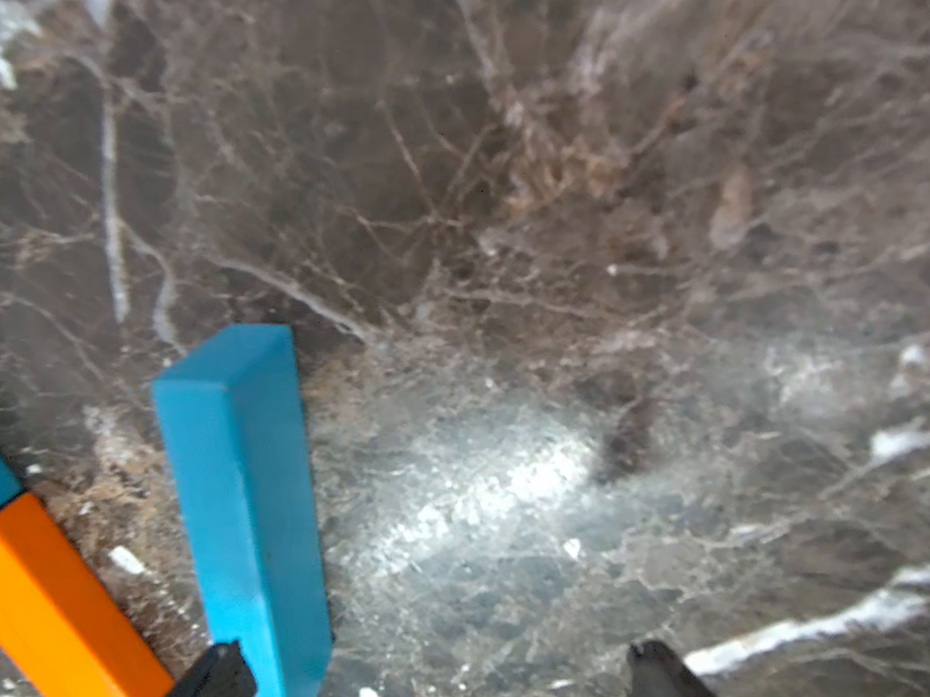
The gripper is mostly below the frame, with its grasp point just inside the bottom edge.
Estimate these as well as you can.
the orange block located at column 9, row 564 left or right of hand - Left
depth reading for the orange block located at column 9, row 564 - 0.139 m
